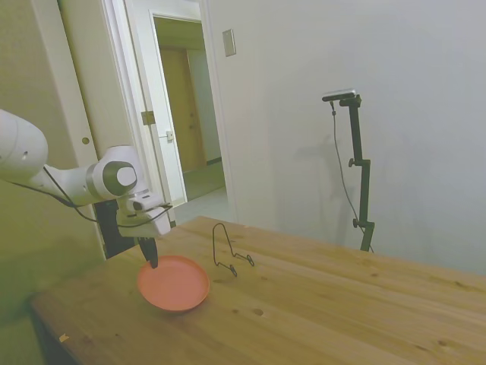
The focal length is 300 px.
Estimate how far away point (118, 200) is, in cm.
78.8
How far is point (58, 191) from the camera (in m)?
0.69
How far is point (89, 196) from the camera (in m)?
0.70
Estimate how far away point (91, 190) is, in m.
0.69
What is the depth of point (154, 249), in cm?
84.0
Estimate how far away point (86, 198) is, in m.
0.70
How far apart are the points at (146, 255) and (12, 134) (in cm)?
48.1
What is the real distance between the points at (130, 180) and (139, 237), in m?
0.19
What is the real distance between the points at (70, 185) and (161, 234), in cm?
24.5
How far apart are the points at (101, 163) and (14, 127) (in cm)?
23.6
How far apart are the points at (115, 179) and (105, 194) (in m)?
0.04
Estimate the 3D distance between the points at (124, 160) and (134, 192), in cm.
9.0
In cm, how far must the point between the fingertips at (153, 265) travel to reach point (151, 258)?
2.9
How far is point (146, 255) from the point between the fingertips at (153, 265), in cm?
3.5
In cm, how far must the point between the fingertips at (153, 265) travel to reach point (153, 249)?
5.3
